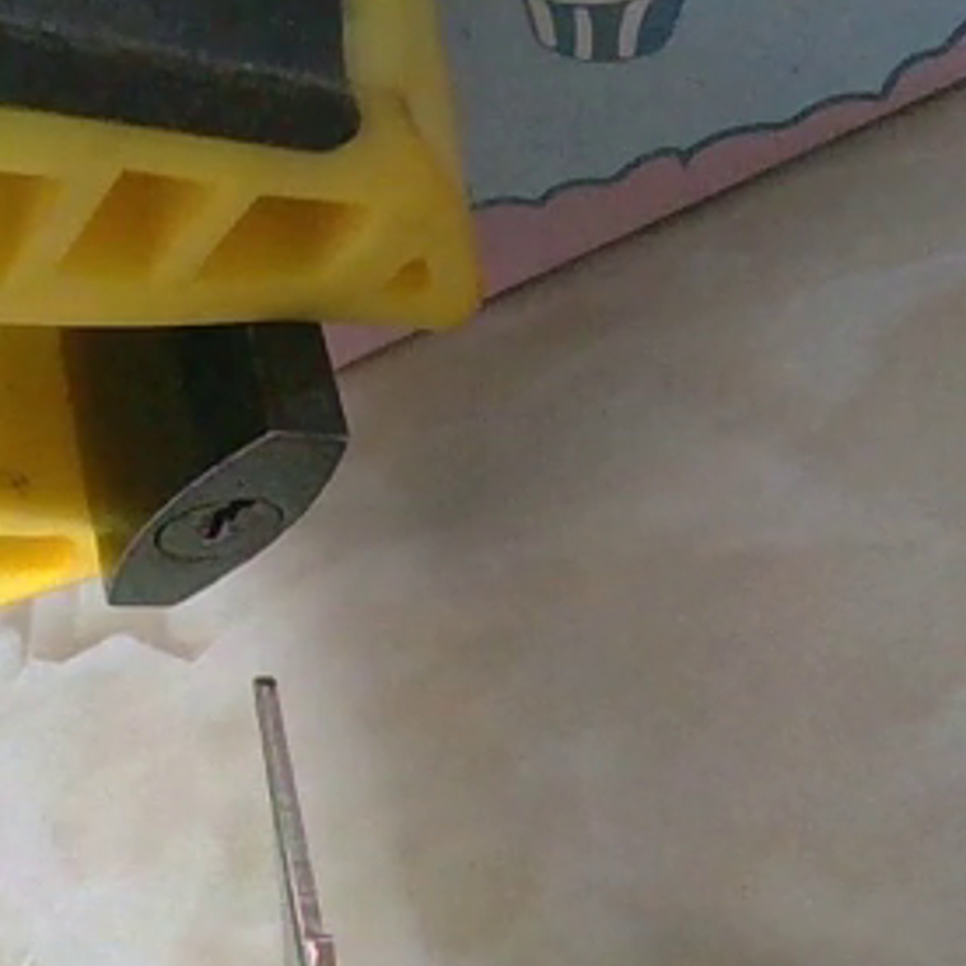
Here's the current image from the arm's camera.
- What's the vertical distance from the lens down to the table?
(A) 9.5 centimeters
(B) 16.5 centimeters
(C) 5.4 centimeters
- A
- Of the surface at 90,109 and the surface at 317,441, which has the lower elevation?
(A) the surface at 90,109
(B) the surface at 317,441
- B
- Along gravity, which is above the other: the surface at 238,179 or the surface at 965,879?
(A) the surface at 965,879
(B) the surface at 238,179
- B
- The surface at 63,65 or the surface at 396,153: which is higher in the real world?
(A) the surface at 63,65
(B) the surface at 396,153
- A
